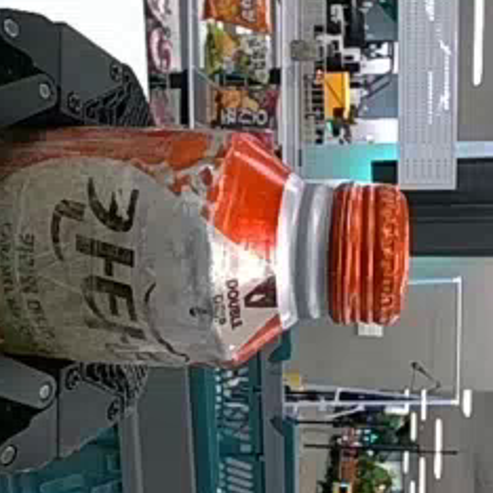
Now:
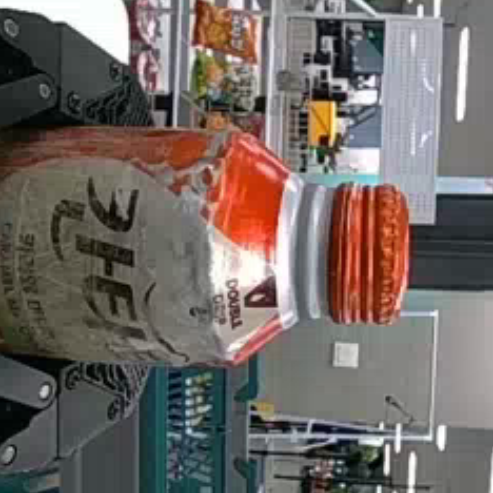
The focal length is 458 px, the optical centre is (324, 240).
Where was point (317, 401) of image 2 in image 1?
[343, 368]
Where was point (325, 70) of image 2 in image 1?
[336, 40]
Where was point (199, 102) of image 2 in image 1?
[213, 77]
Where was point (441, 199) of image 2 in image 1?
[461, 163]
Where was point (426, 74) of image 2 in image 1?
[442, 39]
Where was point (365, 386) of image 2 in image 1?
[391, 353]
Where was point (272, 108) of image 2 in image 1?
[287, 79]
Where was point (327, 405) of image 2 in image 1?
[354, 372]
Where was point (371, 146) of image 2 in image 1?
[387, 116]
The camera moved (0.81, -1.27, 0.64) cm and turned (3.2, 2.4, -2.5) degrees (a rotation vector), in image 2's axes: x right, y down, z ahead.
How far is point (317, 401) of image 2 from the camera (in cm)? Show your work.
Same point in image 1: (343, 368)
Lens distortion: small
With the camera's turn undone = (343, 368) rotated by (-3.2, -2.4, 2.5) degrees = (318, 396)
Disparity in y = 396 − 401 = -5 px, too small to triangulate
Estimated depth ≈ 235.2 cm
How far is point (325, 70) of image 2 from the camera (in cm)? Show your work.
Same point in image 1: (336, 40)
Lens distortion: small
With the camera's turn undone = (336, 40) rotated by (-3.2, -2.4, 2.5) degrees = (325, 70)
Disparity in x = 325 − 325 = 0 px, too small to triangulate
Estimated depth ≈ 911.8 cm
